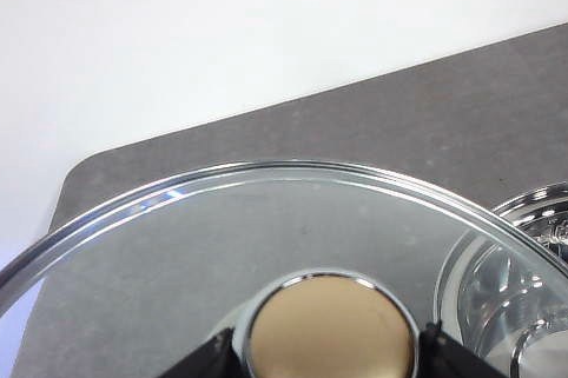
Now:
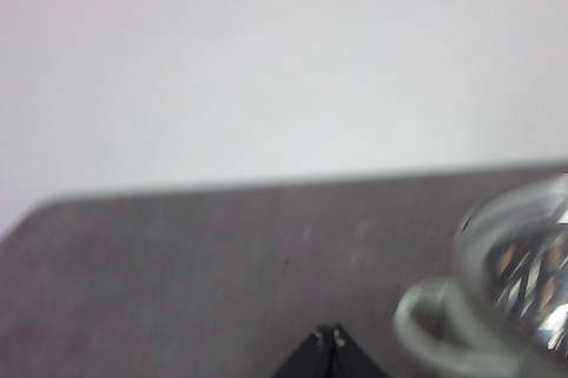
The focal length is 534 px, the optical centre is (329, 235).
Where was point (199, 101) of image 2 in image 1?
[192, 49]
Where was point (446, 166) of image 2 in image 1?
[450, 57]
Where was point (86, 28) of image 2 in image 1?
[63, 4]
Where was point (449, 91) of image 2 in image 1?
out of view
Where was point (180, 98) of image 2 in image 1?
[173, 49]
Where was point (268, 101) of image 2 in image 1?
[259, 34]
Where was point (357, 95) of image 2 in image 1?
[348, 7]
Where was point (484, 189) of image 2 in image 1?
[489, 88]
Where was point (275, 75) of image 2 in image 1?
[260, 7]
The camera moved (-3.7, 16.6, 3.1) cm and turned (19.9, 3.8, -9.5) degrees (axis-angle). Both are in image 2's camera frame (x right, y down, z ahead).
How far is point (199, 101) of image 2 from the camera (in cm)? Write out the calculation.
Match in image 1: (192, 49)
Lens distortion: small
Corrected for the turn = (192, 49) rotated by (-19.9, -3.8, 9.5) degrees = (180, 218)
Parallax in y = 218 - 101 = 117 px
Pixels from centre = 218 - 235 = -17 px
Depth = (focal length * move down - pixels from centre * move ahead) / parallax = (534 * 16.6 - (-17) * 3.1) / 117 = (8864.4 - (-52.7)) / 117 = 8917.1 / 117 = 76.2 cm
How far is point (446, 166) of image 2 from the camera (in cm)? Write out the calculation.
Match in image 1: (450, 57)
Lens distortion: small
Corrected for the turn = (450, 57) rotated by (-19.9, -3.8, 9.5) degrees = (420, 267)
Parallax in y = 267 - 166 = 101 px
Pixels from centre = 267 - 235 = 32 px
Depth = (focal length * move down - pixels from centre * move ahead) / parallax = (534 * 16.6 - 32 * 3.1) / 101 = (8864.4 - 99.2) / 101 = 8765.2 / 101 = 86.8 cm
